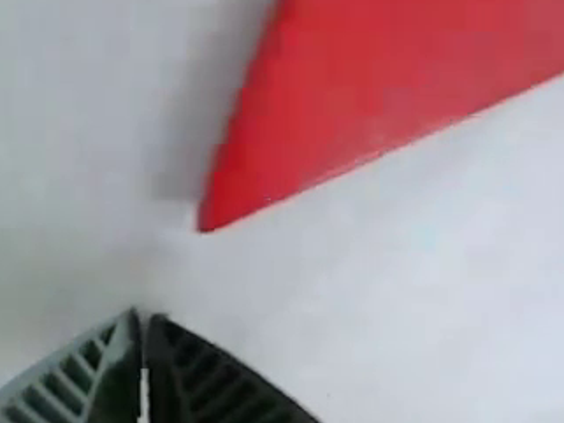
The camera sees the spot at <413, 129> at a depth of 10.5 centimeters.
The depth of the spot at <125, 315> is 12.0 centimeters.
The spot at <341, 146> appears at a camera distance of 10.5 centimeters.
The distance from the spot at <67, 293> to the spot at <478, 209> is 6.4 centimeters.
